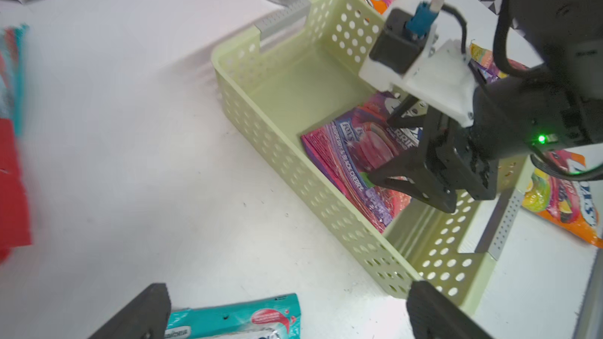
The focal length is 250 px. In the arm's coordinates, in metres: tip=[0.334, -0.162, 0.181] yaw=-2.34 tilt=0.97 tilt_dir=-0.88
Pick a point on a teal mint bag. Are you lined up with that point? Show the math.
Teal mint bag: at (256, 327)
Going straight down, the gripper lands at: (245, 285)
Offset right in the picture ≈ 0.012 m
Offset up in the picture ≈ -0.031 m
Picture right, in the arm's axes = (cos(yaw), sin(yaw)) = (cos(-2.34), sin(-2.34)) = (-0.696, -0.718)
Picture up, in the arm's axes = (-sin(yaw), cos(yaw)) = (0.718, -0.696)
Move = offset right × picture right + offset up × picture up = 0.012 × (-0.696, -0.718) + (-0.031) × (0.718, -0.696) = (-0.031, 0.013) m
Target = tip + move = (0.334, -0.162) + (-0.031, 0.013) = (0.303, -0.149) m
Length of the move = √((-0.031)² + 0.013²) = 0.034 m
Lined up (within 0.02 m)? 0.034 ≥ 0.02, so no
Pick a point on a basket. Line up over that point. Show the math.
Basket: at (289, 66)
Going straight down, the gripper lands at: (245, 285)
Offset right in the picture ≈ 0.052 m
Offset up in the picture ≈ 0.262 m
Picture right, in the arm's axes = (cos(yaw), sin(yaw)) = (cos(-2.34), sin(-2.34)) = (-0.696, -0.718)
Picture up, in the arm's axes = (-sin(yaw), cos(yaw)) = (0.718, -0.696)
Move = offset right × picture right + offset up × picture up = 0.052 × (-0.696, -0.718) + 0.262 × (0.718, -0.696) = (0.152, -0.220) m
Target = tip + move = (0.334, -0.162) + (0.152, -0.220) = (0.486, -0.382) m
Length of the move = √(0.152² + (-0.220)²) = 0.267 m
Lined up before moving (within 0.02 m)? 0.267 ≥ 0.02, so no
